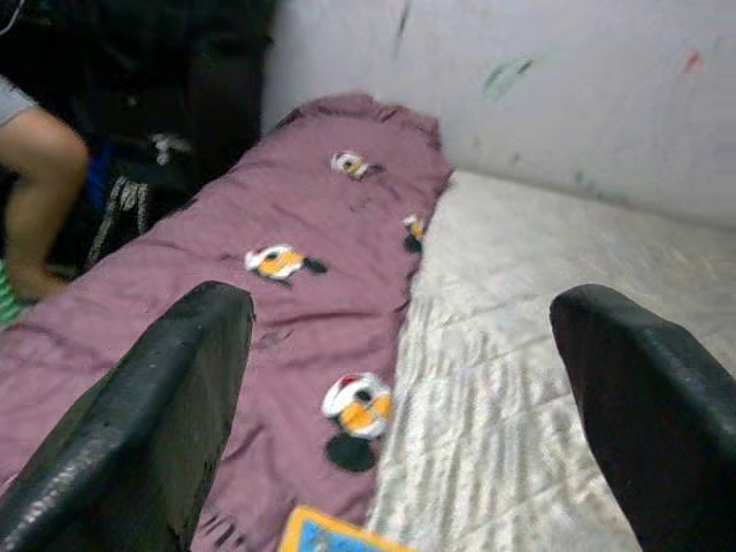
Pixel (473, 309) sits 0.776 m from the camera.
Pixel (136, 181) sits 1.157 m from the camera.
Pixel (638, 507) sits 0.074 m from the camera.
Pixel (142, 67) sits 1.039 m from the camera.
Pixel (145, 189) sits 1.155 m from the camera.
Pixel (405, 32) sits 1.243 m from the camera.
